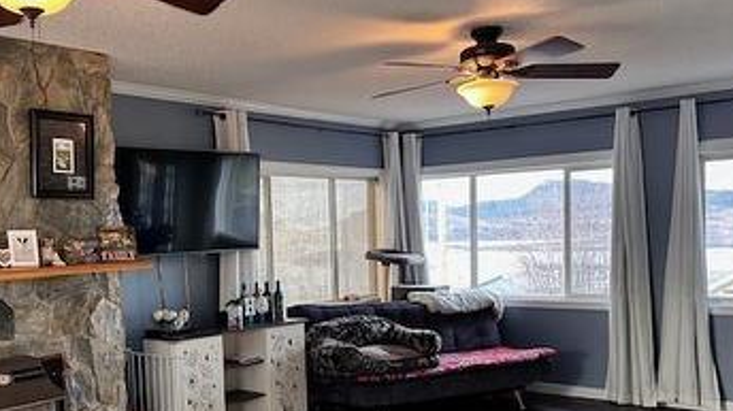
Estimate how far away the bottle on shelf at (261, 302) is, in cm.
575.8
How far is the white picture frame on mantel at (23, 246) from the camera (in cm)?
390.4
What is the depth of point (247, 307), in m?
5.66
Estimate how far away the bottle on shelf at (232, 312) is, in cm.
554.3
